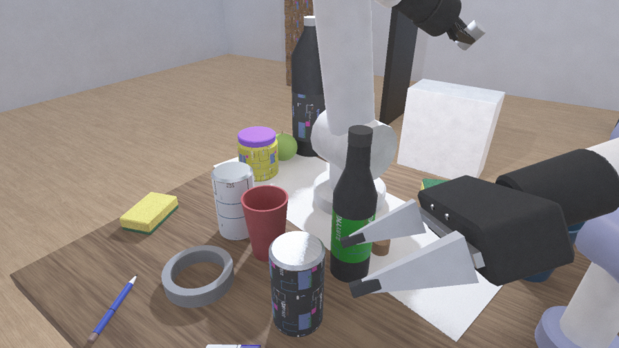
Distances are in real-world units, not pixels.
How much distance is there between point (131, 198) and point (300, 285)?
5.679 feet

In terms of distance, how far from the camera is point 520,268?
21.3cm

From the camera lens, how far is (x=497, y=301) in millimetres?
498

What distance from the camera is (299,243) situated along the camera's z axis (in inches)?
16.45

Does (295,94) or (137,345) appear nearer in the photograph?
(137,345)

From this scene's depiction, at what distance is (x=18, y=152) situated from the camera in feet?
7.593

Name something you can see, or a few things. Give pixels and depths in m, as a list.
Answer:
- cup [266,219]: 0.509 m
- cylinder [473,32]: 0.691 m
- pen [110,312]: 0.468 m
- can [229,197]: 0.555 m

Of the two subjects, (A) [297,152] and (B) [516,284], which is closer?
(B) [516,284]

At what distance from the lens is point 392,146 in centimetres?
62.9

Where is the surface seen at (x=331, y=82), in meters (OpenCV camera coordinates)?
(0.034, -0.143, 0.554)

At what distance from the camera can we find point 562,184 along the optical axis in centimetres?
25.1

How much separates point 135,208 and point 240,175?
0.760ft

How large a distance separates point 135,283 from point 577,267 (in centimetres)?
67.5

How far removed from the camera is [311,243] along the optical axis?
418mm

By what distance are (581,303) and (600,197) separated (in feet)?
0.690

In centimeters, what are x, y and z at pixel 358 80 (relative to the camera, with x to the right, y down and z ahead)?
(7.4, -14.3, 54.3)

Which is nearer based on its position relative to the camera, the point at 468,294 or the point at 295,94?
the point at 468,294

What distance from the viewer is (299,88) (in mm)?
793
